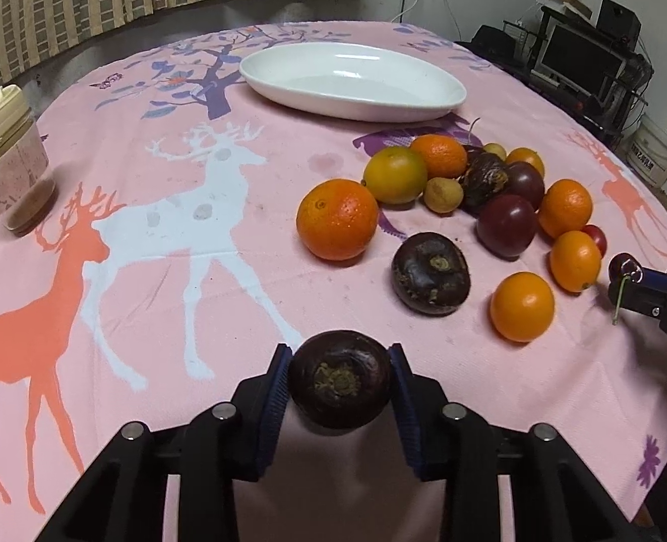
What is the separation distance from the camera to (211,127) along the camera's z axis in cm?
24.7

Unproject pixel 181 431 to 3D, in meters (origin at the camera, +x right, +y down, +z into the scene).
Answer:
(-0.043, 0.045, 0.072)

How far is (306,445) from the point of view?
4.31 inches

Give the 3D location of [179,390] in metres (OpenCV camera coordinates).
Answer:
(-0.068, 0.052, 0.117)

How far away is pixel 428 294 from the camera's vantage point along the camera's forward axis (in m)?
0.138

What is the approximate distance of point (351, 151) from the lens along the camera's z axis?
23.1 cm

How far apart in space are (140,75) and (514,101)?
602 mm

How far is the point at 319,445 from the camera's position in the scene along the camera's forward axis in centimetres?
11.0

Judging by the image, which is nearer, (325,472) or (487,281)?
(325,472)

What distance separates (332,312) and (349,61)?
15.03 inches

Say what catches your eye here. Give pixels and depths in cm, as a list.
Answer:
- pink deer tablecloth (166,247): 16.4 cm

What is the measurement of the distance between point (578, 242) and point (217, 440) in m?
0.211

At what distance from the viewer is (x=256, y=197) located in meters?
0.193

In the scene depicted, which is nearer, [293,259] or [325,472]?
[325,472]

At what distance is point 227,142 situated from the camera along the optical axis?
0.760ft

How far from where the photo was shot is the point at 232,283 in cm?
15.3

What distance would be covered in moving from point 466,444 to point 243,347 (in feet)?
0.339

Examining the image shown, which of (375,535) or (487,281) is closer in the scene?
(375,535)
